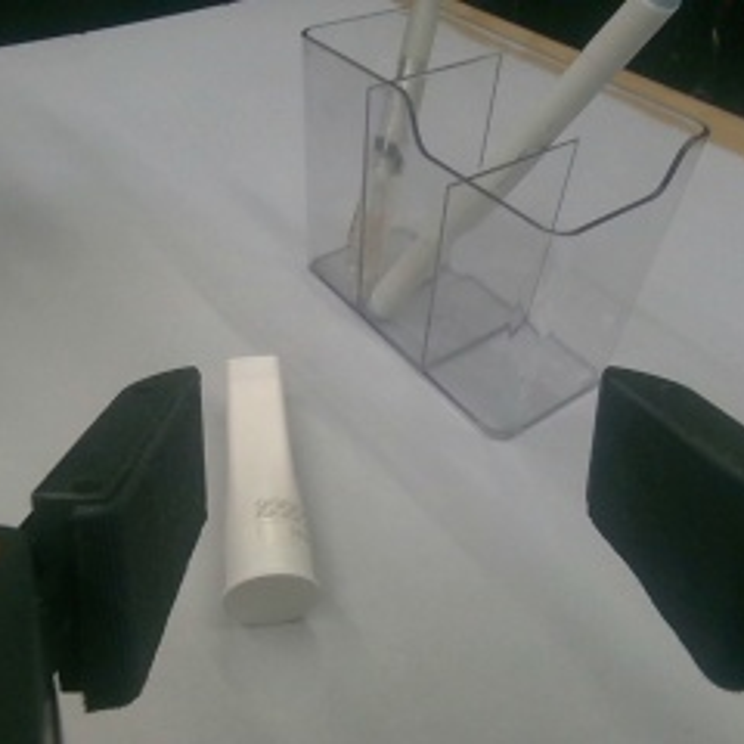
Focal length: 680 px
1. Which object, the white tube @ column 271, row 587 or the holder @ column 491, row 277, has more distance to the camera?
The holder lies farther out.
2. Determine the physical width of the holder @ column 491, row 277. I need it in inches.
That'd be about 5.1 inches.
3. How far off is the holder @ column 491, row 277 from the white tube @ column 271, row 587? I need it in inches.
I'd say 4.3 inches.
